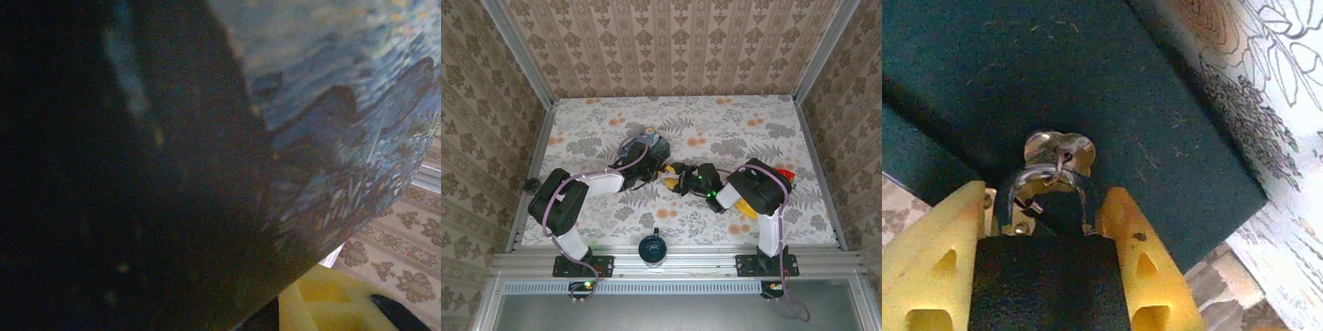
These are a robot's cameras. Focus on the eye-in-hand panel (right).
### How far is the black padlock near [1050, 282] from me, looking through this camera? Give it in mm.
Roughly 102 millimetres.

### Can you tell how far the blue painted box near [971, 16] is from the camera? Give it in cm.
Roughly 11.1 centimetres.

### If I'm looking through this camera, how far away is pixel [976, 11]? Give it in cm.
Roughly 11.1 centimetres.

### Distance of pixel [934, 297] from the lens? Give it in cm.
Roughly 10.2 centimetres.

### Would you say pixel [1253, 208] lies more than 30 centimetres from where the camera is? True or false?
False.

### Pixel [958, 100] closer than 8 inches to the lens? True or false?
True.

